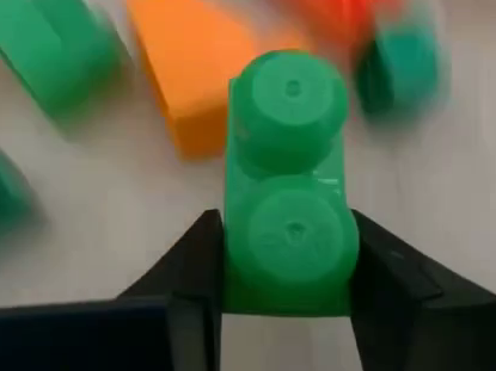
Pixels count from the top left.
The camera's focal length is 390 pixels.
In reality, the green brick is 29 mm wide.
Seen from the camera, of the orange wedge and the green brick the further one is the orange wedge.
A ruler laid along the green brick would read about 59 mm.
